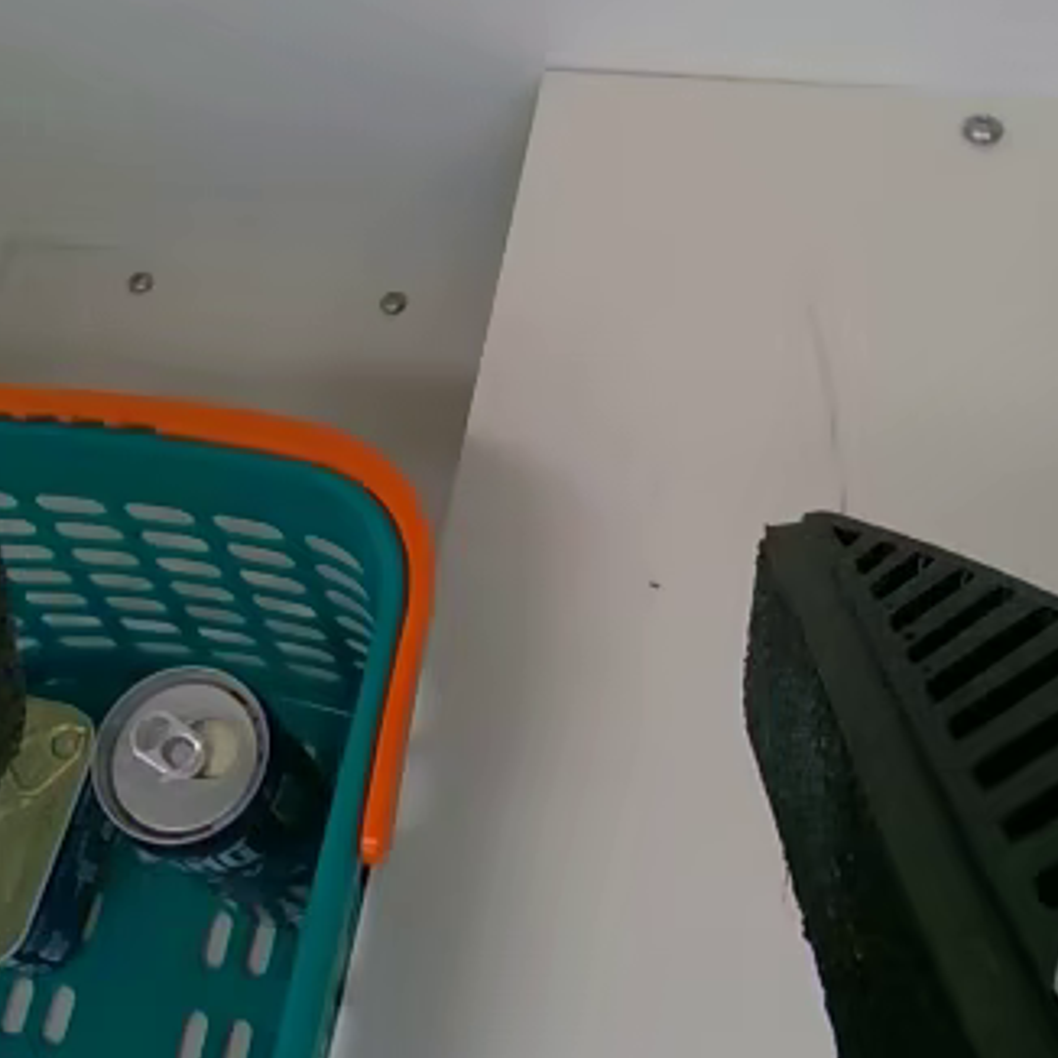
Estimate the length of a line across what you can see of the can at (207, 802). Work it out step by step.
Physical size ≈ 5.4 cm
Edge pixels: (176, 867), (256, 700)
Apparent size = √((256 − 176)² + (867 − 700)²) = 185 px
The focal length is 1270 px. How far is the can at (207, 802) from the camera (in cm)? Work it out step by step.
Distance from the camera = focal length × physical size ÷ apparent size = 1270 × 5.4 ÷ 185 = 37.1 cm
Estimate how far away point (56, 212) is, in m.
0.660
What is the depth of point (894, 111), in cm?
48.2
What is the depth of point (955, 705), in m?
0.088
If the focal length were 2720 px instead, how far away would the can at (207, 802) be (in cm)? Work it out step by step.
Distance from the camera = focal length × physical size ÷ apparent size = 2720 × 5.4 ÷ 185 = 79.4 cm
